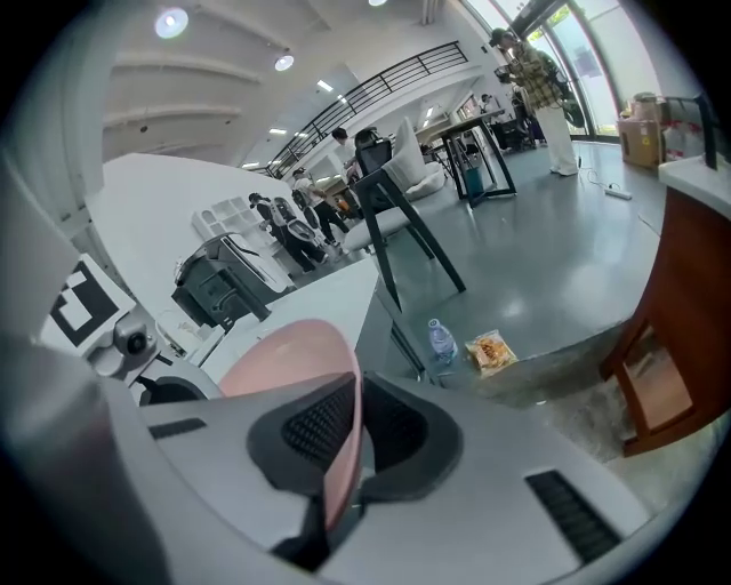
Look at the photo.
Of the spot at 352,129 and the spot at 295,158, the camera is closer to the spot at 352,129.
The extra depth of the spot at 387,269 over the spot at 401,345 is 1 ft.
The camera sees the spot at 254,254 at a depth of 5 ft.
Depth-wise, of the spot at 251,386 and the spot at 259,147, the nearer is the spot at 251,386.
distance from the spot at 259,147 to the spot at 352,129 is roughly 11 ft
